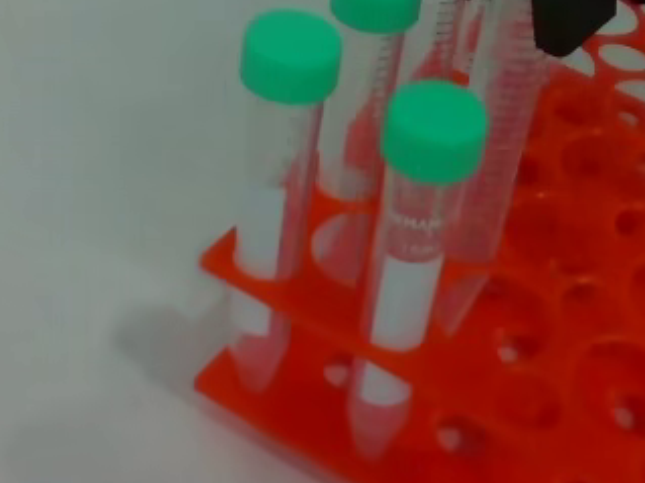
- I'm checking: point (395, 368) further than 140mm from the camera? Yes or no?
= yes
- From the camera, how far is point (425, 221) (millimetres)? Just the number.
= 249
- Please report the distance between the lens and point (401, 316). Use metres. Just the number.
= 0.268
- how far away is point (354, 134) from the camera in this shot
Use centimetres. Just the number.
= 29.6
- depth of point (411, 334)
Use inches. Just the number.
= 10.7
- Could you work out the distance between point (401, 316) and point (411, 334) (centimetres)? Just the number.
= 0.7
